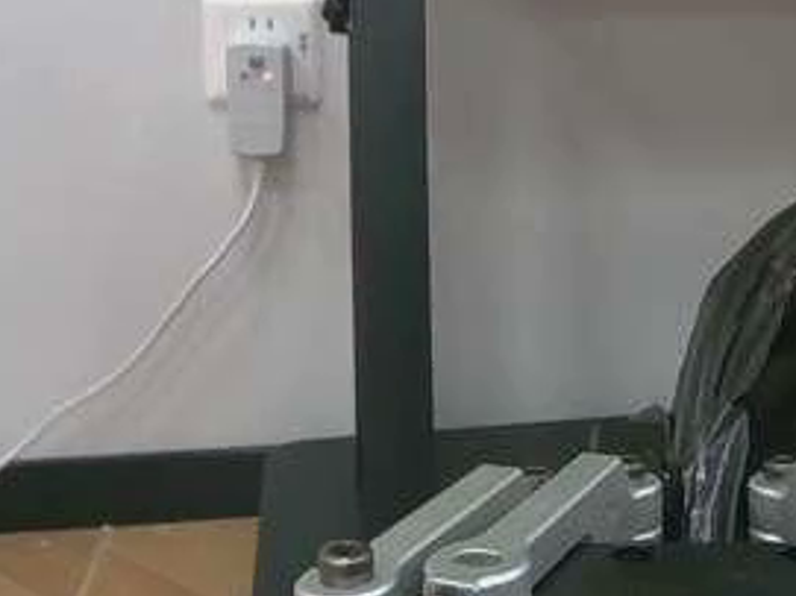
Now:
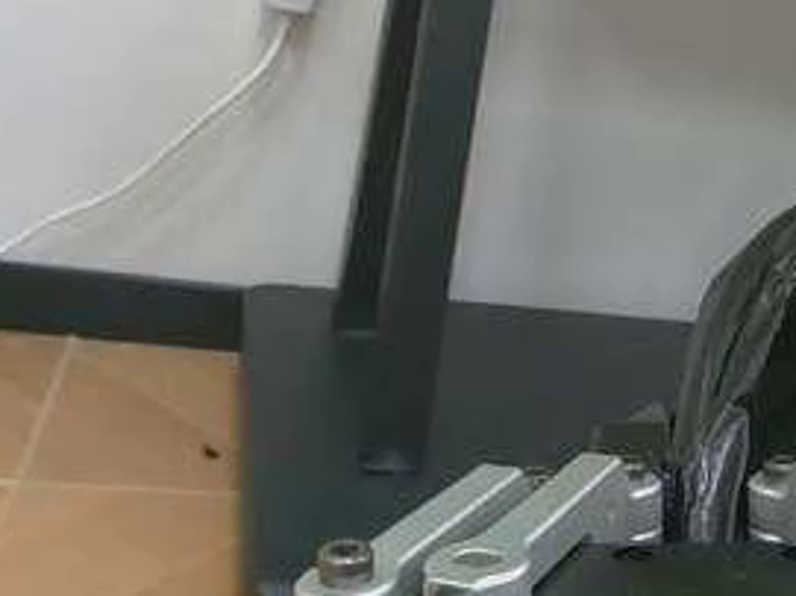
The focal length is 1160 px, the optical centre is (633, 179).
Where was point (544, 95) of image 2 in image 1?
[552, 191]
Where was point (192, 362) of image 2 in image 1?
[220, 538]
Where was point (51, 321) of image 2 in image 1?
[81, 513]
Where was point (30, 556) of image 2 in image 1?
out of view
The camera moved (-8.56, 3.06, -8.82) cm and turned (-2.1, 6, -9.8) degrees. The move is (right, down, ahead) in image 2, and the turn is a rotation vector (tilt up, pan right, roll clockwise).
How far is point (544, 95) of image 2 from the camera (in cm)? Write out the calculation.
In image 1: (552, 191)
Lens distortion: small
With the camera's turn undone = (552, 191) rotated by (2.1, -6, 9.8) degrees = (432, 124)
Shift in x = 432 - 544 = -112 px
Pixels from centre = 432 - 633 = -201 px
Depth = (focal length · move right - pixels from centre · move ahead) / shift = (1160 · (-8.56) - (-201) · (-8.82)) / (-112) = (-9929.6 - 1772.82) / (-112) = -11702.42 / (-112) = 104.5 cm
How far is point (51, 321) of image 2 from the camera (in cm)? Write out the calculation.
In image 1: (81, 513)
Lens distortion: small
With the camera's turn undone = (81, 513) rotated by (2.1, -6, 9.8) degrees = (-119, 372)
Shift in x = -119 - 51 = -170 px
Pixels from centre = -119 - 633 = -752 px
Depth = (focal length · move right - pixels from centre · move ahead) / shift = (1160 · (-8.56) - (-752) · (-8.82)) / (-170) = (-9929.6 - 6632.64) / (-170) = -16562.24 / (-170) = 97.4 cm
